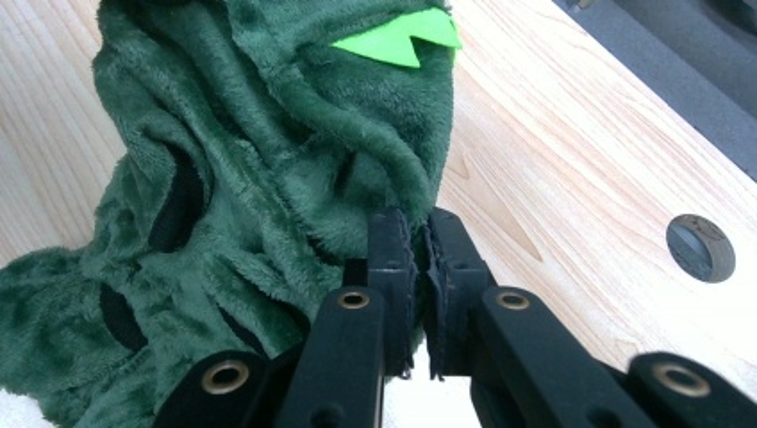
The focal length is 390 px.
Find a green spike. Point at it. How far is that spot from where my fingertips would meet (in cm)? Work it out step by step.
Where the fingertips would meet: at (408, 236), depth ≈ 11.2 cm
Green spike: at (382, 43), depth ≈ 9.3 cm
Forward = object depth − fingertip depth = 9.3 − 11.2 = -1.9 cm
Right of the fingertips ≈ -0.8 cm
Down from the fingertips ≈ -4.8 cm
Straight-line distance = √(forward² + right² + down²) = √((-1.9)² + (-0.8)² + (-4.8)²) = 5.2 cm
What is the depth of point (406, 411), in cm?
20.5
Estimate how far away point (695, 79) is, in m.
1.082
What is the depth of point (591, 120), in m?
0.295
